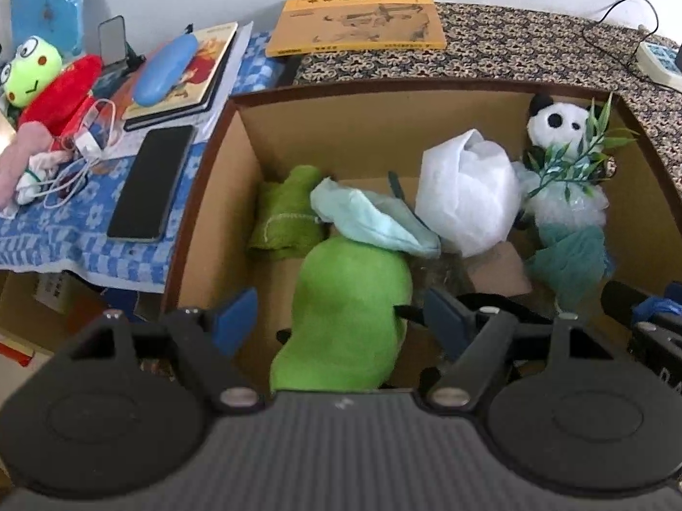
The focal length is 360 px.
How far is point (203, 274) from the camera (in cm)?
20.8
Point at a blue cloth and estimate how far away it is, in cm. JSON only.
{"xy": [69, 232], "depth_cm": 34.5}
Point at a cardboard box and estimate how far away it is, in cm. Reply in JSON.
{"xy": [238, 154], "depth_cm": 26.5}
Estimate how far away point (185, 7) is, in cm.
56.5
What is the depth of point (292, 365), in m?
0.16
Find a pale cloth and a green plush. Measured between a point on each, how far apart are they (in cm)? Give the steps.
Pale cloth: pixel (374, 217), depth ≈ 21.2 cm
Green plush: pixel (349, 319), depth ≈ 17.8 cm
Offset in the image plane ≈ 5.3 cm
Depth offset = 21.2 − 17.8 = 3.4 cm
Total distance = √(offset in the image plane² + depth offset²) = √(5.3² + 3.4²) = 6.3 cm
